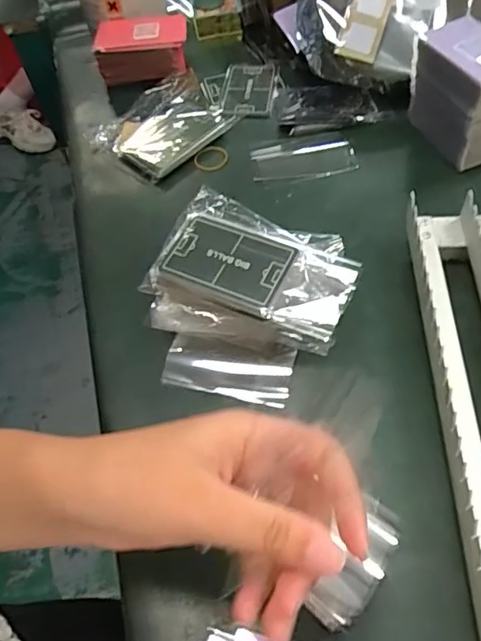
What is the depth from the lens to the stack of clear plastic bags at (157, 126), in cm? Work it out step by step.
Edge pixels: (92, 149), (194, 73)
Physical size across the view ≈ 12.9 cm
Apparent size = √((194 − 92)² + (149 − 73)²) = 127 px
Focal length ≈ 540 px
Distance from the camera = focal length × physical size ÷ apparent size = 540 × 12.9 ÷ 127 = 54.9 cm
